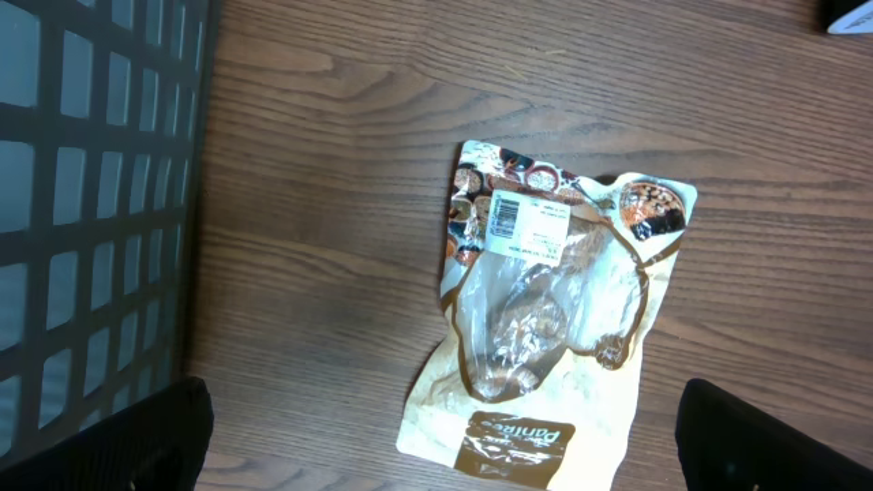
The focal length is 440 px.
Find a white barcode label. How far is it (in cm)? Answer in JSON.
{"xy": [528, 220], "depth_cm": 27.5}
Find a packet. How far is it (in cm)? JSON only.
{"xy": [562, 247], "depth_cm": 27.8}
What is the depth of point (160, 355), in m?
0.262
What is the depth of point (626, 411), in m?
0.315
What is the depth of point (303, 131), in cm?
28.8
